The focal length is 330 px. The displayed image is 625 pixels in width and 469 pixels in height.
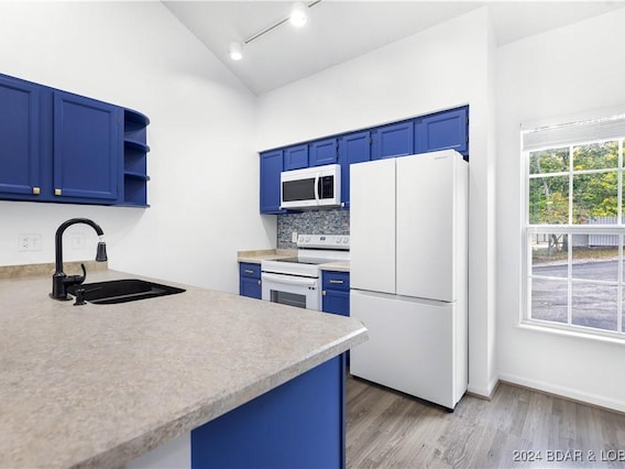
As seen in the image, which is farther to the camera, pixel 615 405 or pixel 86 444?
pixel 615 405

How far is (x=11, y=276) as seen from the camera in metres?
2.29

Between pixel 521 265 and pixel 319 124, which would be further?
pixel 319 124

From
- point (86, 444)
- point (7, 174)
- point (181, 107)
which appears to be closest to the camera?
point (86, 444)

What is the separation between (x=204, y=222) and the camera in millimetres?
3525

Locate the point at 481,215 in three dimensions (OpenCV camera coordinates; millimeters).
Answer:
(1291, -147, 2488)

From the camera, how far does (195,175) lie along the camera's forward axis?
3.44 metres

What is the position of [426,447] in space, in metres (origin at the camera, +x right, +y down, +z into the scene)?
(0.66, 1.23, 1.89)

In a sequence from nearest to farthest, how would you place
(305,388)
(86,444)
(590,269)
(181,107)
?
(86,444) < (305,388) < (590,269) < (181,107)

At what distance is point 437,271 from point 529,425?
111cm

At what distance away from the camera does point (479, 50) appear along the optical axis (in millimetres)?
2449

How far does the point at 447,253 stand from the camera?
7.41 ft

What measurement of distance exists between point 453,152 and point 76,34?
3.02 m

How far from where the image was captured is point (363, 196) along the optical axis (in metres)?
2.68

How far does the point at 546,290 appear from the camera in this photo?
104 inches

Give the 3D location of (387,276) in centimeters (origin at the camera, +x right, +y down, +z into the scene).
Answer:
(58, 33, 253)

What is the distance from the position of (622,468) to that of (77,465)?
2518 mm

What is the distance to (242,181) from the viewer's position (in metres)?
3.94

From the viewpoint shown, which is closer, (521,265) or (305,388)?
(305,388)

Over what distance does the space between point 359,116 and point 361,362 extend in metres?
2.26

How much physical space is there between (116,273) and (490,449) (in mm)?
2711

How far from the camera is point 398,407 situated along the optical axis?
2.31 m

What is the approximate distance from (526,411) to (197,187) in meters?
3.41
